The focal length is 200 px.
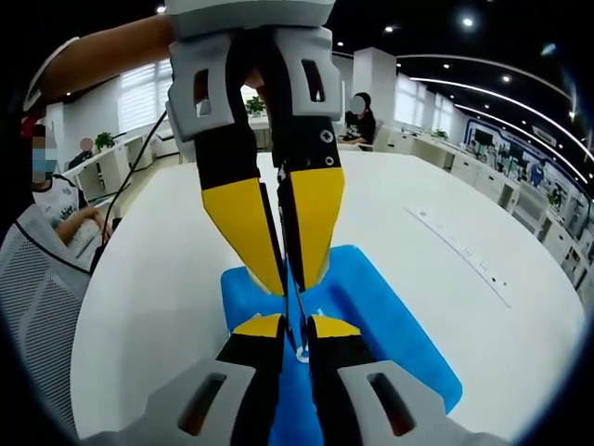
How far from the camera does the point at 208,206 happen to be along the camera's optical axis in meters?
0.06

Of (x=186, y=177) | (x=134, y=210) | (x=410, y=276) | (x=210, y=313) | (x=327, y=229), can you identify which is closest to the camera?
(x=327, y=229)

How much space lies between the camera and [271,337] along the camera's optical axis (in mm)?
77

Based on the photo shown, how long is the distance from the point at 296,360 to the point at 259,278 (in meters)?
0.11

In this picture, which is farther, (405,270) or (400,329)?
(405,270)

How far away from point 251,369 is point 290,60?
126 mm

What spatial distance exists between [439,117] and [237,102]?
6.62m

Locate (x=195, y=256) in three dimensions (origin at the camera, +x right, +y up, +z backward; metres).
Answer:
(-0.132, -0.038, -0.223)

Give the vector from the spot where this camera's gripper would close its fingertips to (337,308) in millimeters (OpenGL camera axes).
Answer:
(33, -16, -50)

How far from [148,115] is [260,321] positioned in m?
4.89

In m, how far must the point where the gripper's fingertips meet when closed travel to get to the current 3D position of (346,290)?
0.07

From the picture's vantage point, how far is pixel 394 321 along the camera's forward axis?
0.12 metres

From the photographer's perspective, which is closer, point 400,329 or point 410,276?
point 400,329

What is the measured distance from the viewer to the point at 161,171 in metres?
0.51

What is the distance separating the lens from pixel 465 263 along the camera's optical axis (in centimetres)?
22.8

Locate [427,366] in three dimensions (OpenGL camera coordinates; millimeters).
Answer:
(88, -95, -87)

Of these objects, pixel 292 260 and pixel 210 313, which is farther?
pixel 210 313

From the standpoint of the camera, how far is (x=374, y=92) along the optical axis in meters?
3.18

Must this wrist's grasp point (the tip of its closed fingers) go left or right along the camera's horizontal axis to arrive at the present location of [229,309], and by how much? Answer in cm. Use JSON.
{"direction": "left", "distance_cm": 5.4}

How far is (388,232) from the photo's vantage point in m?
0.29

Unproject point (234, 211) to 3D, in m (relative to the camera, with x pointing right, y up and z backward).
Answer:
(-0.022, 0.005, -0.064)

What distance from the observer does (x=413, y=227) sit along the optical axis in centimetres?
30.5

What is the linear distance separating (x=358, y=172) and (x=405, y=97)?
5.11 metres

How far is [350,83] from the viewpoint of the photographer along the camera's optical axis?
346.5cm

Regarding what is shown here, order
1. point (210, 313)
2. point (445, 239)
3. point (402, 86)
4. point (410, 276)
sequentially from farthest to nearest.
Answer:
1. point (402, 86)
2. point (445, 239)
3. point (410, 276)
4. point (210, 313)

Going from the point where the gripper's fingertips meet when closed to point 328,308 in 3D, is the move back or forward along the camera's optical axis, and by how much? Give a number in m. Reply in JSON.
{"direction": "forward", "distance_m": 0.049}

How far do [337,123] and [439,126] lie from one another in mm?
6558
